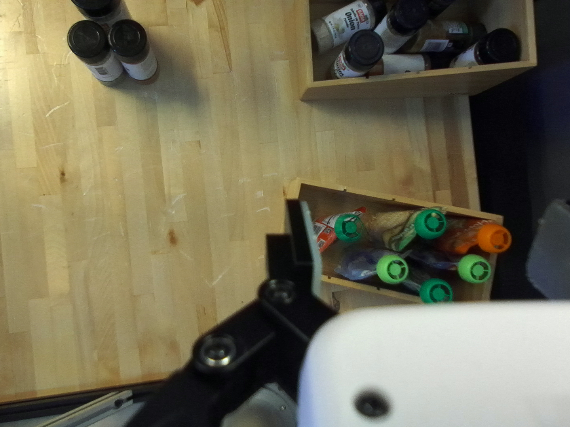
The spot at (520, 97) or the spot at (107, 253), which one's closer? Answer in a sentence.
The spot at (107, 253) is nearer.
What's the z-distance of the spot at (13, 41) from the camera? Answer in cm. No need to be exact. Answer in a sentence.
I'd say 55 centimeters.
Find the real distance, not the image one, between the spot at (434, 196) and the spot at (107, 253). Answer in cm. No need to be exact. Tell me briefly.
Roughly 48 centimeters.
